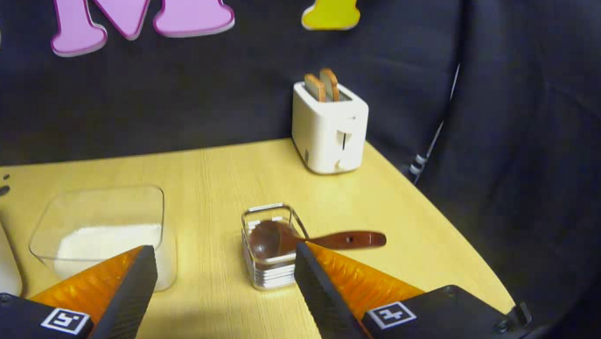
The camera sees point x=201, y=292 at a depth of 0.359 meters.
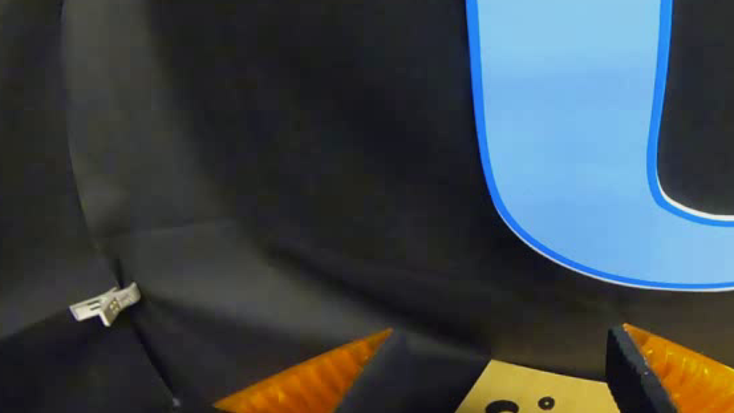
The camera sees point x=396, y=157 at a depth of 0.317 meters.
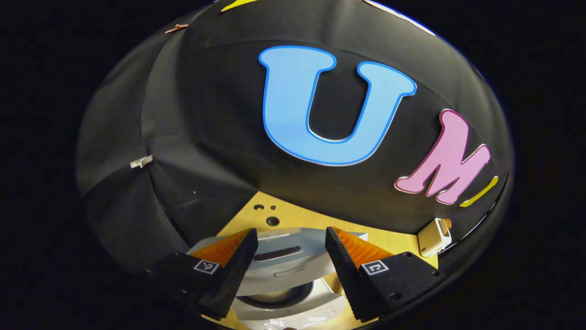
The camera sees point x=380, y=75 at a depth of 0.189 meters.
